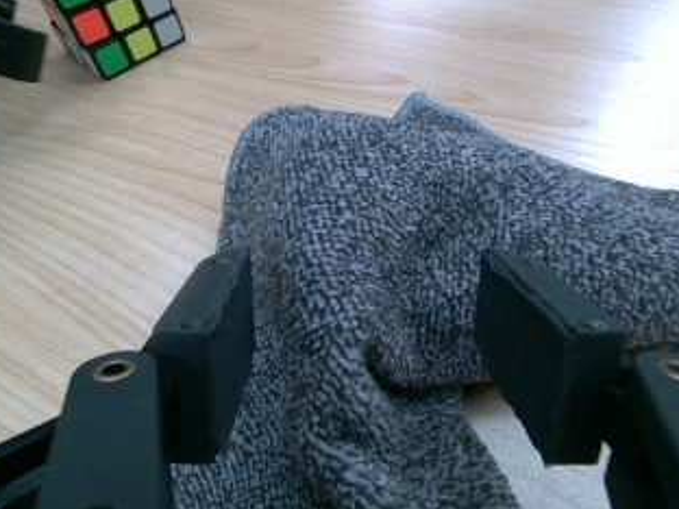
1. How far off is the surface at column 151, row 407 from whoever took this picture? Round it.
6 centimeters
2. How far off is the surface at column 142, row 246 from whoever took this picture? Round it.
18 centimeters
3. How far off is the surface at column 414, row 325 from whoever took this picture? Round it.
11 centimeters
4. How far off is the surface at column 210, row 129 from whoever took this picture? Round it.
22 centimeters
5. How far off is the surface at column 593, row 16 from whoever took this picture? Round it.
25 centimeters
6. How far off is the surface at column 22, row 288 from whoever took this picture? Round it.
18 centimeters
